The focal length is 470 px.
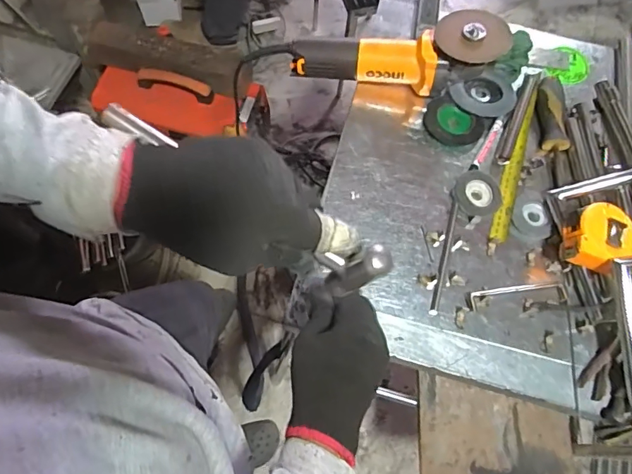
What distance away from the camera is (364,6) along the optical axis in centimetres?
140.7

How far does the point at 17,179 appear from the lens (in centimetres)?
30.0

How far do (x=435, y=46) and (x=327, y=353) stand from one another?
0.440 metres

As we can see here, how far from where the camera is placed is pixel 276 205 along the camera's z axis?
1.041 ft

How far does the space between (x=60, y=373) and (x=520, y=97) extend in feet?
2.224

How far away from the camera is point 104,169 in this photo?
0.990 ft

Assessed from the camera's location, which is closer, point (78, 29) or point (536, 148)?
point (536, 148)

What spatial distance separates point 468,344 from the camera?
1.856 feet

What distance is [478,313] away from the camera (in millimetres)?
578

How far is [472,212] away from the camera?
24.58 inches

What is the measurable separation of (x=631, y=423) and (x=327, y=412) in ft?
1.199

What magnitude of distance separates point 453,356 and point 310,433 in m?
0.233

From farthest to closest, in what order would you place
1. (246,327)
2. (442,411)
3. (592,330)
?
(246,327) → (442,411) → (592,330)

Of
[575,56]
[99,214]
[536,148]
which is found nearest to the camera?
[99,214]

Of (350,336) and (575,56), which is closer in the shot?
(350,336)

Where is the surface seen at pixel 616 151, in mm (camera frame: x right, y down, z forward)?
(423, -120, 678)

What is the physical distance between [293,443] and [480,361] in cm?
26.8

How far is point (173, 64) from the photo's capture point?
1232mm

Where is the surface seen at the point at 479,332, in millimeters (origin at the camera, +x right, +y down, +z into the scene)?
(196, 115, 572)

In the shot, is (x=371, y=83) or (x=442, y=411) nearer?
(x=371, y=83)

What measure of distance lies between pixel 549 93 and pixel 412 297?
0.368 m

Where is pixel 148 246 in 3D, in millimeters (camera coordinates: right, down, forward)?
(-529, 29, 1460)

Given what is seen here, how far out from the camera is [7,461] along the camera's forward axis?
21.0 cm
